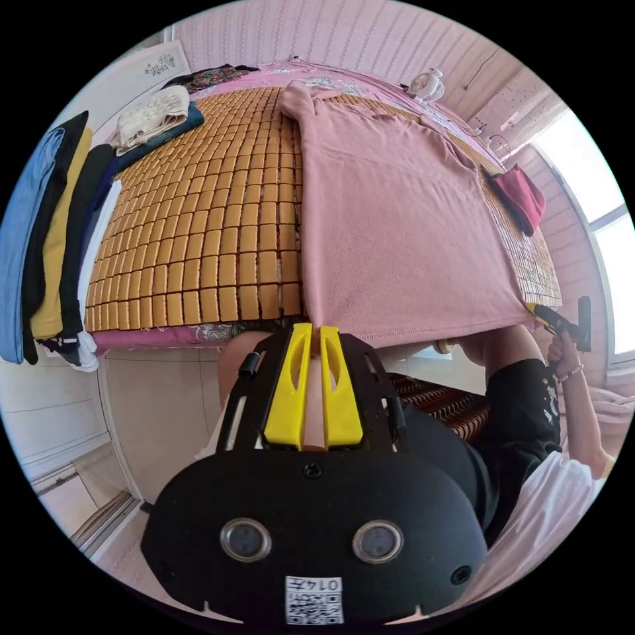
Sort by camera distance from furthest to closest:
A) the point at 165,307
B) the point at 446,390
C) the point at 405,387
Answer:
the point at 405,387, the point at 446,390, the point at 165,307

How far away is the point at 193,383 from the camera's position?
61.8 cm

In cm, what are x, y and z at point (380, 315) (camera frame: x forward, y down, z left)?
(21.8, -1.0, -7.4)

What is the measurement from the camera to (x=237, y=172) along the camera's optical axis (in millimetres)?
216

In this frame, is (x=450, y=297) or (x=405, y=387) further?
(x=405, y=387)

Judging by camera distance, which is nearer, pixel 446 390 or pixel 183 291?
pixel 183 291

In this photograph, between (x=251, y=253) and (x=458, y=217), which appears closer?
(x=251, y=253)

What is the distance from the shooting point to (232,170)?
215 mm

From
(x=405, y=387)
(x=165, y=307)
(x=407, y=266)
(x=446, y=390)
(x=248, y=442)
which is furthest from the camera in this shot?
(x=405, y=387)

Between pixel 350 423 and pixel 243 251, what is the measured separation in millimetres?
210

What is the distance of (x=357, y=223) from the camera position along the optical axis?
0.742 feet

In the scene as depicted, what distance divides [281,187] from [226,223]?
95 millimetres

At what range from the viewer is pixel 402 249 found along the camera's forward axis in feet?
0.772

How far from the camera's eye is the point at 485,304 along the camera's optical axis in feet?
0.873

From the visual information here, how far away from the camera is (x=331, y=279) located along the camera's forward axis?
0.207 metres

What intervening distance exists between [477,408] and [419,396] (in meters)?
0.158

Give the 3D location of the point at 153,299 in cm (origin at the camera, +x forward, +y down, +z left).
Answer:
(17.6, -3.0, 21.0)

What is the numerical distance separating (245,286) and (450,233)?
13.68 inches

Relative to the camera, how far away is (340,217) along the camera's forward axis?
222 mm

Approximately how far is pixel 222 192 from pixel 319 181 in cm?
14.2

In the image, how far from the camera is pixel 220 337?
0.710 ft

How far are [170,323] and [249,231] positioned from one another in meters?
0.148

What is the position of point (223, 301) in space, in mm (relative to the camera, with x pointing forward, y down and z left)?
(194, -25, 110)
